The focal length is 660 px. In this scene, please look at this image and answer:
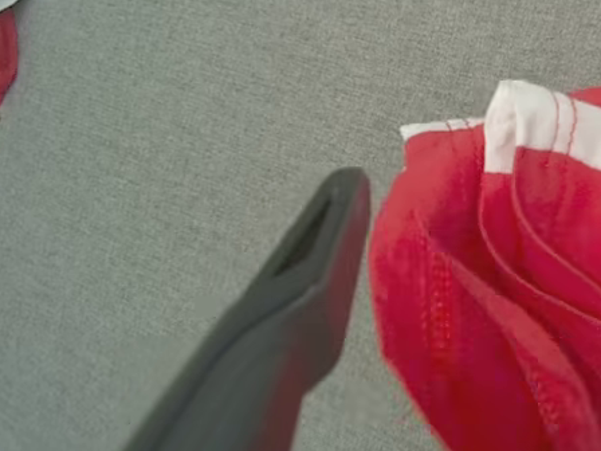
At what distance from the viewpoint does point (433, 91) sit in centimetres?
22.4

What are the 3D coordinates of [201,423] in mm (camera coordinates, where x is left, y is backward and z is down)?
(9, -74, 20)

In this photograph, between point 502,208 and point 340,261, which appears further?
point 502,208

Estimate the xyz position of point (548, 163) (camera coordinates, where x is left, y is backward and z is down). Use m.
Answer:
(-0.058, -0.150, -0.014)

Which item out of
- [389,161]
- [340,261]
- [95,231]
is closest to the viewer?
[340,261]

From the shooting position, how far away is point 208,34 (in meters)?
0.29

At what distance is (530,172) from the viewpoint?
15.0 cm

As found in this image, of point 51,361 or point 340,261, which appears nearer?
point 340,261

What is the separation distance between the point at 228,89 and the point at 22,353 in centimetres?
16.4

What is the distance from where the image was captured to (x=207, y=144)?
285 mm

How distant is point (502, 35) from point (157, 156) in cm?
15.8

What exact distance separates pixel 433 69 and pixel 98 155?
0.17 meters

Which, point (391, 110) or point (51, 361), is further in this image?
point (51, 361)

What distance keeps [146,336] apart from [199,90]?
0.10 m

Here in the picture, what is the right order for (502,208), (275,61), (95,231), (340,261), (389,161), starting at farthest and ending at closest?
(95,231), (275,61), (389,161), (502,208), (340,261)

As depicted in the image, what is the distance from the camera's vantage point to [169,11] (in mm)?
302

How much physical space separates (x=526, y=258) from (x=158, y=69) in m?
0.21

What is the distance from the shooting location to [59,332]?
0.34 meters

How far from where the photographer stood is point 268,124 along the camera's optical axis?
0.874ft

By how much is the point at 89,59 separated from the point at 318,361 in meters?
0.28

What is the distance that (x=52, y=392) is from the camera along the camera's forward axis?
1.118ft

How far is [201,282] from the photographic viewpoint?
284 millimetres

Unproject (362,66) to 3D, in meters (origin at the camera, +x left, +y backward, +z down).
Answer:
(-0.022, -0.242, -0.058)
